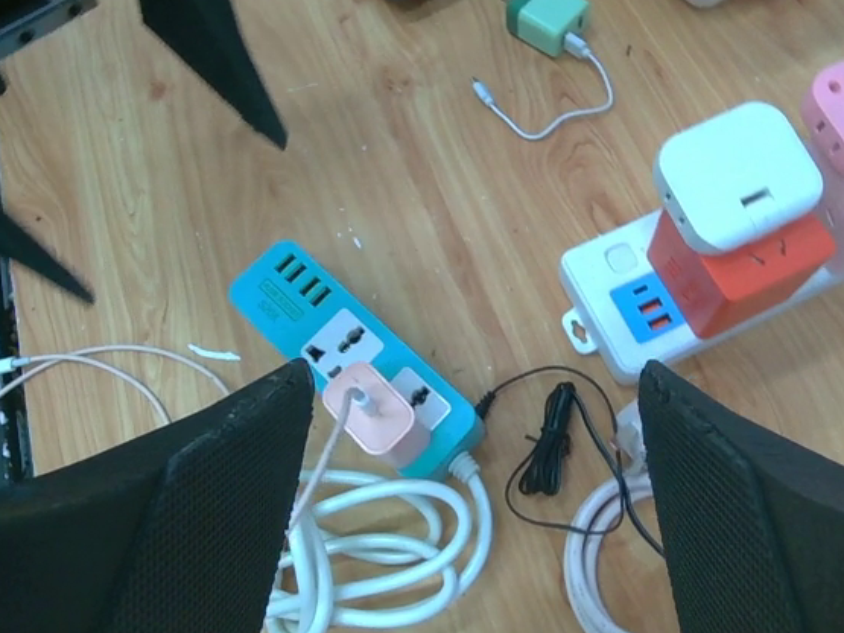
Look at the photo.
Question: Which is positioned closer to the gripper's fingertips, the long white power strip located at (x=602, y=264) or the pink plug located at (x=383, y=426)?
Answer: pink plug

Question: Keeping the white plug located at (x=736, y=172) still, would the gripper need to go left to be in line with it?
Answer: nope

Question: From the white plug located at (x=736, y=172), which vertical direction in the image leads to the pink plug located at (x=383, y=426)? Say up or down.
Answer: down

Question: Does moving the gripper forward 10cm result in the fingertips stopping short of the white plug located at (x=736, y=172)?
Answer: yep

